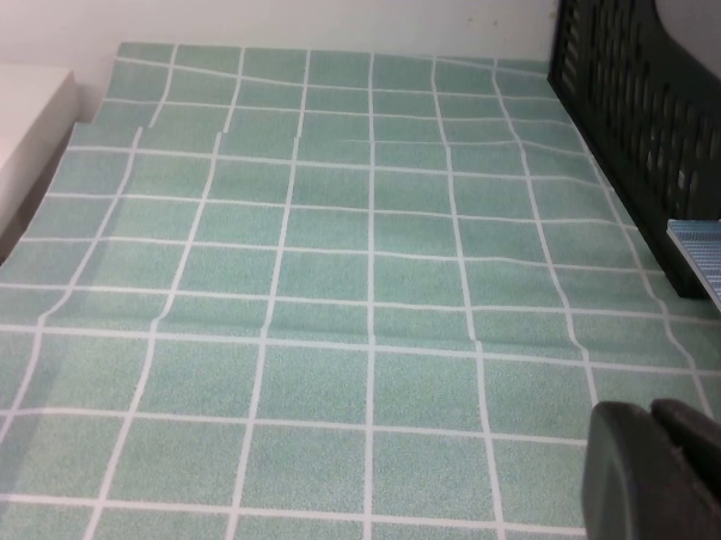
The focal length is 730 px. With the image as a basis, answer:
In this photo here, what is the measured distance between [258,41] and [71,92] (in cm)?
14.9

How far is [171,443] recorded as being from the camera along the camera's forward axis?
0.989 feet

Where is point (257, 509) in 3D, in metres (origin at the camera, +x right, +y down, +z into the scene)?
(-0.039, 0.092, 0.280)

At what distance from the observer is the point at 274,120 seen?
51.6 cm

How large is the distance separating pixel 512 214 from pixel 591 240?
0.05 meters

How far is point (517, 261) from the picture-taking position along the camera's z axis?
40.4cm

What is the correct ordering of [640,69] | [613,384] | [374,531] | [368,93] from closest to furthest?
[374,531], [613,384], [640,69], [368,93]

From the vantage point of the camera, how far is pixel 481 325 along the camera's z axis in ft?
1.18

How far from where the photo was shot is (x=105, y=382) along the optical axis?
1.065ft

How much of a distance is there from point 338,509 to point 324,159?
26.0cm

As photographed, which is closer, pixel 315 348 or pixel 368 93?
pixel 315 348

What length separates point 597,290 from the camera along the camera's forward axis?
386mm

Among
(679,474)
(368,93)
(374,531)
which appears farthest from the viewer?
(368,93)

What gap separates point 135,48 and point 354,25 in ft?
0.56

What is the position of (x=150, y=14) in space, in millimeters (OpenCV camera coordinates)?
(-162, -197, 567)

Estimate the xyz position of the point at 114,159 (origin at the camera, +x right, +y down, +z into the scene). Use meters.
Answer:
(-0.156, -0.070, 0.466)

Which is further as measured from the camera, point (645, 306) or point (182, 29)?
point (182, 29)

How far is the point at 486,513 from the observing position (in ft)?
0.93

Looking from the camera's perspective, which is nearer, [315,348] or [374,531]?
[374,531]

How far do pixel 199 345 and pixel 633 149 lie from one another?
11.48 inches

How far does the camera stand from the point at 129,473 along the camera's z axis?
29.0cm

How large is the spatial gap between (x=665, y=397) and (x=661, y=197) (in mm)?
142

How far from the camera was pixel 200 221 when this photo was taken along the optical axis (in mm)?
421
